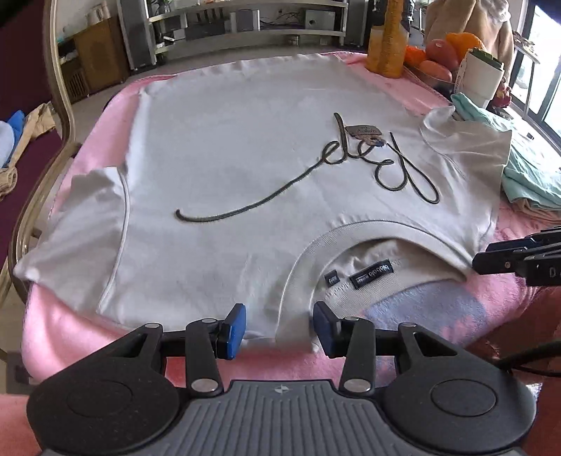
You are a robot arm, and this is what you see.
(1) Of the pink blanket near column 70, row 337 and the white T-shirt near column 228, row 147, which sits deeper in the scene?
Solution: the white T-shirt
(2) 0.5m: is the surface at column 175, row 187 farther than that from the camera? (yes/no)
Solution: no
